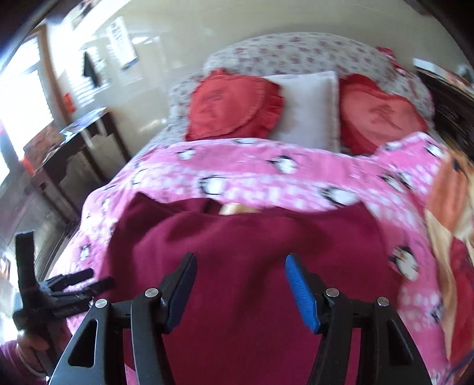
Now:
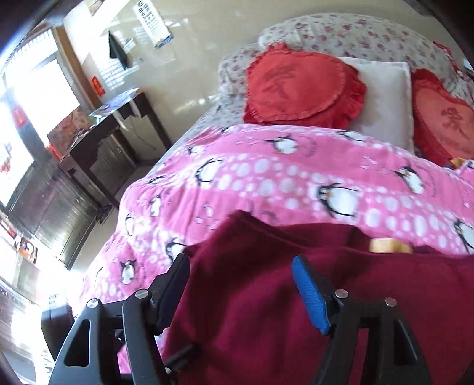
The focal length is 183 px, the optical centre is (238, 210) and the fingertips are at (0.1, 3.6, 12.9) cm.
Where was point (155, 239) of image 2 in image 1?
[104, 227]
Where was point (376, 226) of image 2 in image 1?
[233, 198]
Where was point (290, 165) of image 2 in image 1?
[185, 167]
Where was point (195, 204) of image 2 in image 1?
[128, 199]
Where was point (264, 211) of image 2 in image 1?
[163, 197]
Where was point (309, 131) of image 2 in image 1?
[211, 142]
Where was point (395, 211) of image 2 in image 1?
[253, 187]
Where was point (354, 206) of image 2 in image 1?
[221, 188]
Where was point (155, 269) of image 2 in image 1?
[102, 248]
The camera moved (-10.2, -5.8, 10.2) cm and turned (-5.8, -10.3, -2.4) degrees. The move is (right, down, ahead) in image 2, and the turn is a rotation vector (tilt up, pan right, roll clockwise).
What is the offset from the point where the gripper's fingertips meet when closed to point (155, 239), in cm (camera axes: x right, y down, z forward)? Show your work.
In image 1: (104, 227)
Lens distortion: large, but it mostly cancels out here
Corrected for the turn = (104, 227) rotated by (5.8, 10.3, 2.4) degrees = (149, 203)
Disparity in y = 203 - 239 = -36 px
Pixels from centre = 203 - 210 = -7 px
Depth = (focal length × move down - pixels from centre × move ahead) / disparity = (183 × (-5.8) - (-7) × 10.2) / (-36) = (-1061.4 - (-71.4)) / (-36) = -990 / (-36) = 27.5 cm
Right of the camera ≈ -13.5 cm
Down from the camera ≈ 4.7 cm
Offset = (right, down, depth) - fingertips = (-13.5, 4.7, 27.5) - (0.1, 3.6, 12.9) = (-13.6, 1.1, 14.6) cm
Between the fingers? no
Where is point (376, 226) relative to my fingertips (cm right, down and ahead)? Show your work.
In image 1: (233, 198)
Lens distortion: too large to triangulate
Depth by eye ≈ 14.9 cm
Right of the camera ≈ 14.2 cm
Down from the camera ≈ 1.6 cm
Offset = (right, down, depth) - fingertips = (14.2, 1.6, 14.9) - (0.1, 3.6, 12.9) = (14.1, -2.0, 2.0) cm
Between the fingers? no
